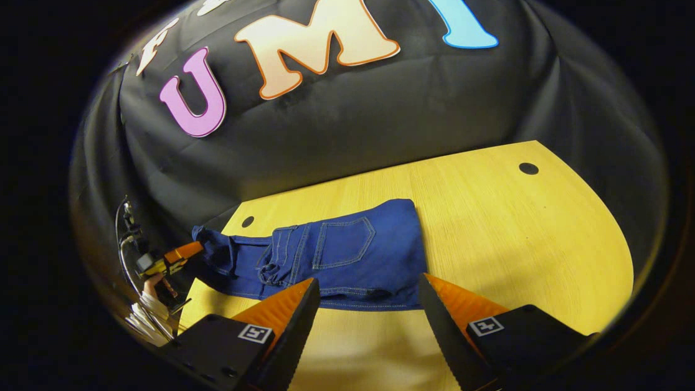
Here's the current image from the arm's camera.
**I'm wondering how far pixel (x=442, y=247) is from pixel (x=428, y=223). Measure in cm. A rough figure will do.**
7 centimeters

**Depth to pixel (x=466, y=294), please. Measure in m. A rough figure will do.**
0.10 meters

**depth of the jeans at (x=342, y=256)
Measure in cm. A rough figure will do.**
37 centimeters

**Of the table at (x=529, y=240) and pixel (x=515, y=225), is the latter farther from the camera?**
Yes

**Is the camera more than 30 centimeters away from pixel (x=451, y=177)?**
Yes

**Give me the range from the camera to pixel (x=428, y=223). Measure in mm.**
389 millimeters

